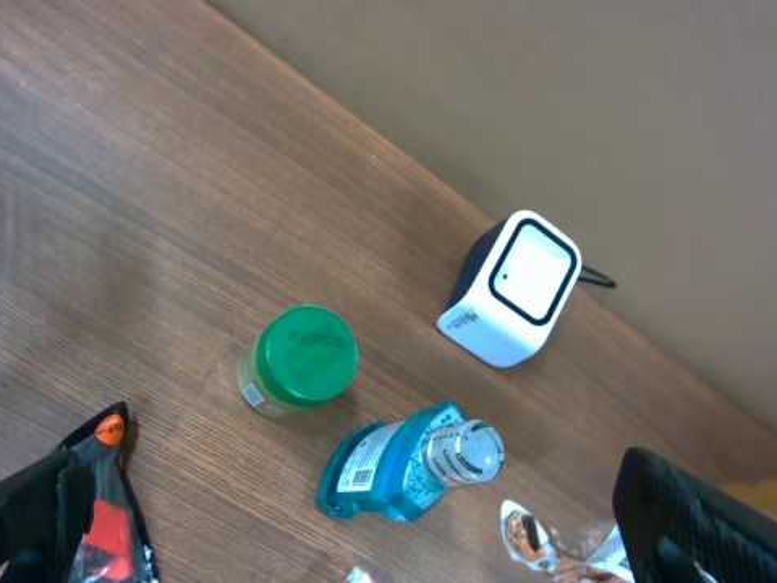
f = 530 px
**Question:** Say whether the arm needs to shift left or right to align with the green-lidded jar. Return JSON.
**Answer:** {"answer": "left"}

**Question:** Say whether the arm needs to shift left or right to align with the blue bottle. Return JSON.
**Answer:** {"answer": "right"}

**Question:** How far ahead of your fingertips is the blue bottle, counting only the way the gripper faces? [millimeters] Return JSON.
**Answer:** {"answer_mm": 154}

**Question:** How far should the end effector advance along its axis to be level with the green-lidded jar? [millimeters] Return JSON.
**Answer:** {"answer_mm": 214}

